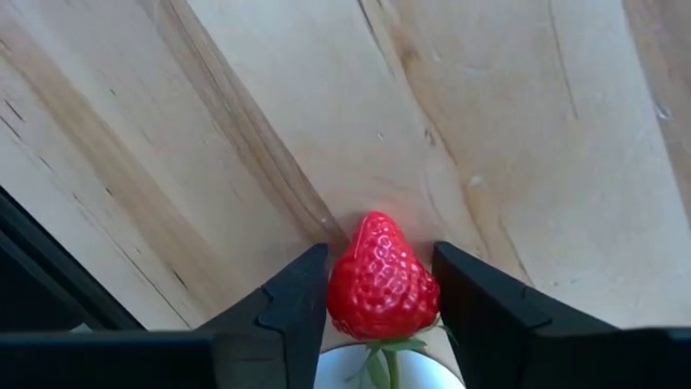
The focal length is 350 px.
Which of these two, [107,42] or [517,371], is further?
[107,42]

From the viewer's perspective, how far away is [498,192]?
94 millimetres

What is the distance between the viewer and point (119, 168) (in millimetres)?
106

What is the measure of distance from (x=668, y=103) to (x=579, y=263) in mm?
45

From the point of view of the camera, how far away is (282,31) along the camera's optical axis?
8.4cm

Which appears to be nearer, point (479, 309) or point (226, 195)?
point (479, 309)

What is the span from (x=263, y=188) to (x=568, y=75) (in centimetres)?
8.3

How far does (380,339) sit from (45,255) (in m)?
0.12

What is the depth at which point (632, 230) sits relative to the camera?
0.09m

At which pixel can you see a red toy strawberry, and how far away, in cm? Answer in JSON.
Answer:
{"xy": [380, 283], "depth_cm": 8.2}

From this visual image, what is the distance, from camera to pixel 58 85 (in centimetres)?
9.8

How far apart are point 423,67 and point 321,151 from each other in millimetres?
34

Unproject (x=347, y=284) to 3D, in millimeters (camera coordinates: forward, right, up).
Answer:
(85, -1, -22)

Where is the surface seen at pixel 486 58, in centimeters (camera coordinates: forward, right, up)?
(8.1, 3.1, 3.1)

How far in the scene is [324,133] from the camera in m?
0.09

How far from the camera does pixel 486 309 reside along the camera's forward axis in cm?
7.2

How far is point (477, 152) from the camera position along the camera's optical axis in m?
0.09

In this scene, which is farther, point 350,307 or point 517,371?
point 350,307
